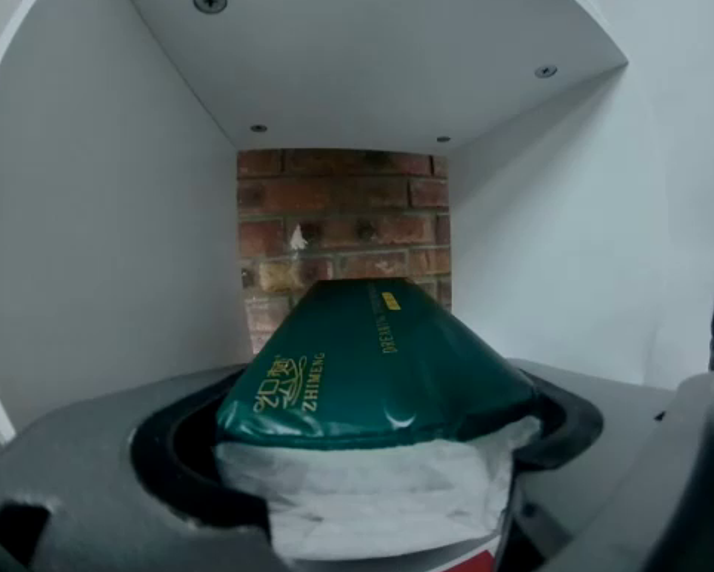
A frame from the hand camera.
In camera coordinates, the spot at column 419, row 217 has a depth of 34.5 cm.
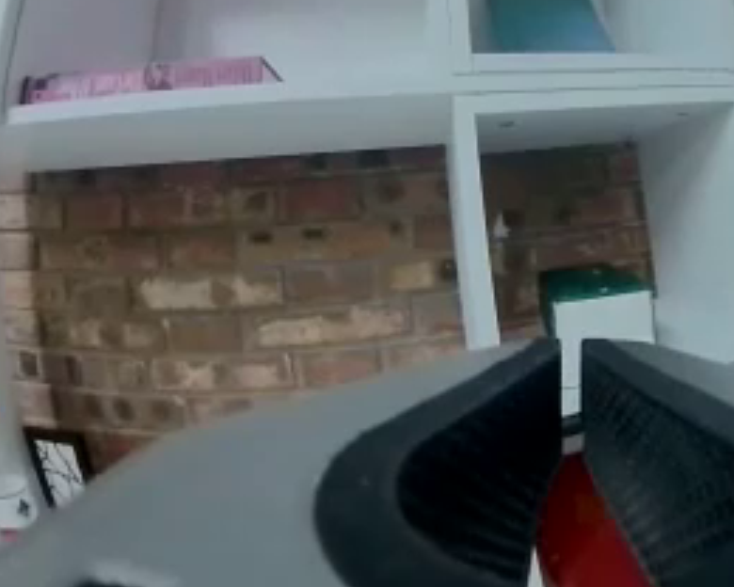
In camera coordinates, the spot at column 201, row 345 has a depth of 69.8 cm.
